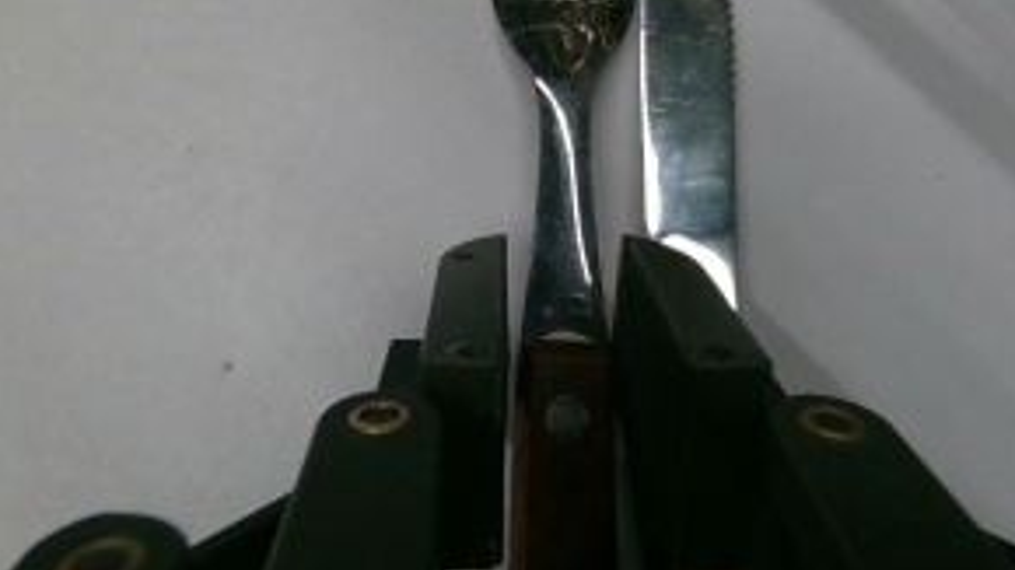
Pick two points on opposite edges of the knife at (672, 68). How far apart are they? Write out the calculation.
Actual size ≈ 1.5 cm
Opposite edges: (640, 69), (731, 67)
Size in pixels = sqrt((731 - 640)^2 + (69 - 67)^2) = 91 px
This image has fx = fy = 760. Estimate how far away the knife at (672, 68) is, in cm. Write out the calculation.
Depth = focal length * actual size / size in pixels = 760 * 1.5 / 91 = 12.5 cm
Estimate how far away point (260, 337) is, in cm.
11.2
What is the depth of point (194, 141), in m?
0.120
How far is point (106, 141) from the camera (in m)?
0.120
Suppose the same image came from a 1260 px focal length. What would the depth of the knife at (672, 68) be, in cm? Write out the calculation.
Depth = focal length * actual size / size in pixels = 1260 * 1.5 / 91 = 20.8 cm
